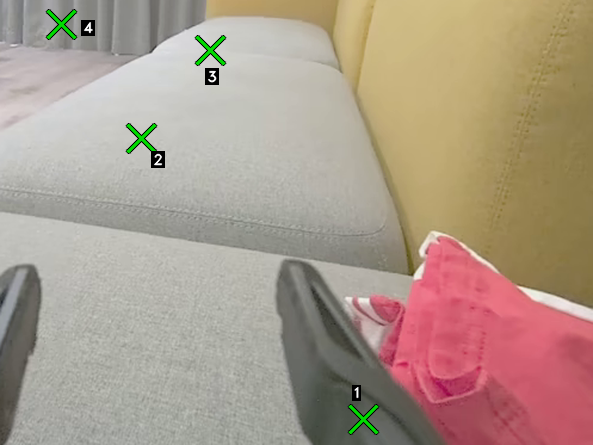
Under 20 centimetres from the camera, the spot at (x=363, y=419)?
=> Yes
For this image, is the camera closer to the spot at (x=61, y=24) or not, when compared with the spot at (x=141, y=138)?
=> No
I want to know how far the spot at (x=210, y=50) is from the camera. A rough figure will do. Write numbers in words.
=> One hundred fifty centimetres
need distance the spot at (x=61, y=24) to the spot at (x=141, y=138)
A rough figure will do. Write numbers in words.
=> Three hundred forty-four centimetres
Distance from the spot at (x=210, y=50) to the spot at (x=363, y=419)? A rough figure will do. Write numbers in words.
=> One hundred fifty-one centimetres
